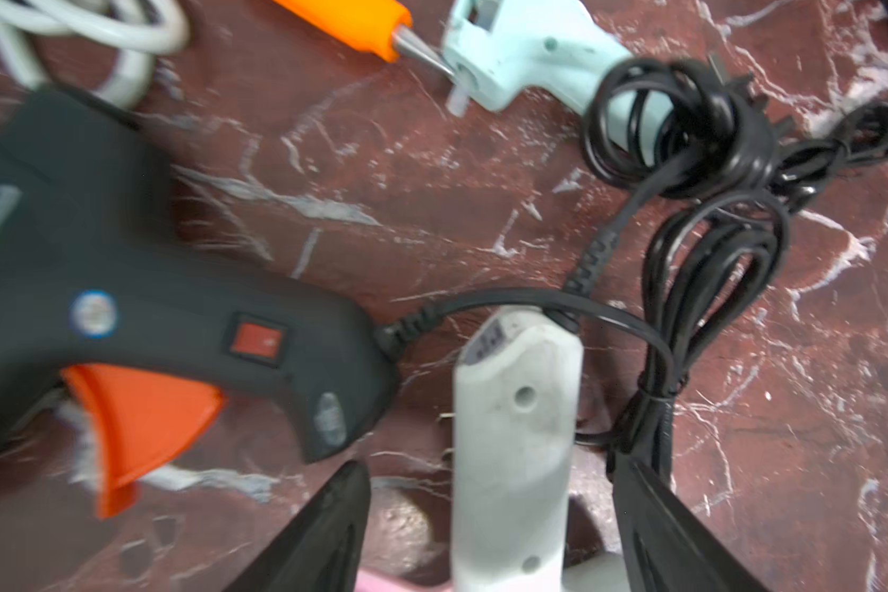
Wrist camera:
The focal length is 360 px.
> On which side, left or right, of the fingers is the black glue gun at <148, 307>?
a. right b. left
b
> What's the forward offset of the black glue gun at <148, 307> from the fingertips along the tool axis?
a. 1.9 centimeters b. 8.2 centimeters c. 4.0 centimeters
a
